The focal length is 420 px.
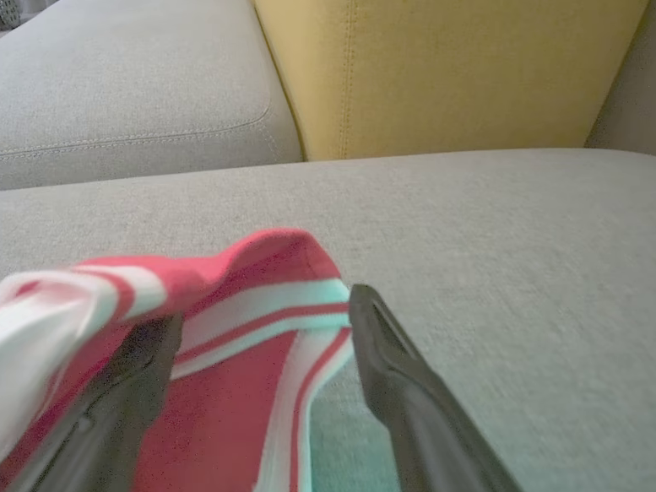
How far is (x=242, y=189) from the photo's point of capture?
28.5 centimetres

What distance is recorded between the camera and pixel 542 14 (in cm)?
39.5

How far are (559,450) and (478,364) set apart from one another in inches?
1.49

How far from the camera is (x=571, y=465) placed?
145 millimetres

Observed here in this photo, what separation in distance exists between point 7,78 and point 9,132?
149 mm

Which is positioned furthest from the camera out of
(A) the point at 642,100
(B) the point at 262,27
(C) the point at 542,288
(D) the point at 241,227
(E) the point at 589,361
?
(B) the point at 262,27

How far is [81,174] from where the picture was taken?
0.43 metres

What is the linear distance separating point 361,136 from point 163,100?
0.24 meters

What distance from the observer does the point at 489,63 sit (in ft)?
1.36

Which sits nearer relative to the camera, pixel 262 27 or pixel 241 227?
pixel 241 227

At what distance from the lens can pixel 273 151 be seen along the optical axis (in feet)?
1.63

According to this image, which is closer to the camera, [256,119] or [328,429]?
[328,429]

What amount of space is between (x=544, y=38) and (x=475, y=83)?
6.5 centimetres

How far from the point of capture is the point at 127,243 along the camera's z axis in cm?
22.2

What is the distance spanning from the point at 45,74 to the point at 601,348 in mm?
644

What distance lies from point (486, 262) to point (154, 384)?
0.18 meters

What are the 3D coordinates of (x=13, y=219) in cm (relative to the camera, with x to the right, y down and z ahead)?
(-20.9, -1.8, 24.7)

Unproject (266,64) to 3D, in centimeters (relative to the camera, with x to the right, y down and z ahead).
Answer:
(-9.3, -27.0, 62.3)

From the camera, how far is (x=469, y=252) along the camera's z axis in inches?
9.06

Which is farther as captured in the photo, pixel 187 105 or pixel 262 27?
pixel 262 27

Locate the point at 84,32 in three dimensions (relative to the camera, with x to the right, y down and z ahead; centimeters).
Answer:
(-40.5, -36.1, 65.2)

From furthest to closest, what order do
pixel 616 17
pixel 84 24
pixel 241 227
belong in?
1. pixel 84 24
2. pixel 616 17
3. pixel 241 227

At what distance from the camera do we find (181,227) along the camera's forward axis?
0.24 metres
